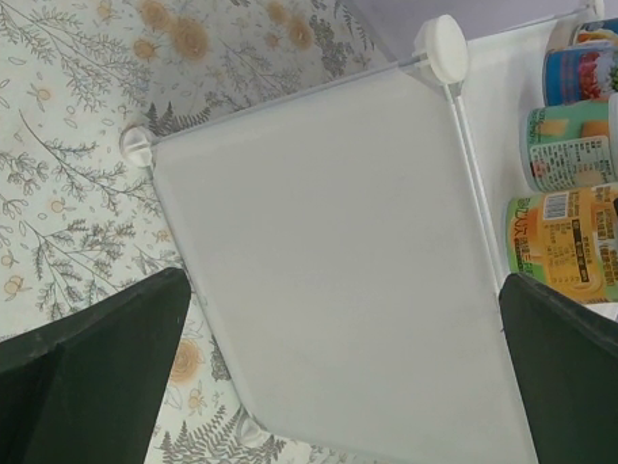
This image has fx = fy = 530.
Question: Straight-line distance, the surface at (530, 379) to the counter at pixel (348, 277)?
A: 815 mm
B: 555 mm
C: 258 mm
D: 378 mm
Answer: C: 258 mm

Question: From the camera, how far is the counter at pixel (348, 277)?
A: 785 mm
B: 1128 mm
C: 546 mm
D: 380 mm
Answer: D: 380 mm

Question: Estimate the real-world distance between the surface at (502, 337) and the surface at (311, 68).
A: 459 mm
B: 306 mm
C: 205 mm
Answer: A: 459 mm

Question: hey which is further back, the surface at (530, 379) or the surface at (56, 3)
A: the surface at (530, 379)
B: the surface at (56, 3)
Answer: B: the surface at (56, 3)

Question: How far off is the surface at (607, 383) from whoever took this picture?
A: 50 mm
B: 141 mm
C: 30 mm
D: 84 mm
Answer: D: 84 mm

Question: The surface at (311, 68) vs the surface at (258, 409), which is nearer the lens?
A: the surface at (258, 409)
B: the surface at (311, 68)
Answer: A: the surface at (258, 409)

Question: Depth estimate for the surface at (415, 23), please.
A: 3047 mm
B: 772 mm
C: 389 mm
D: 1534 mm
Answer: B: 772 mm

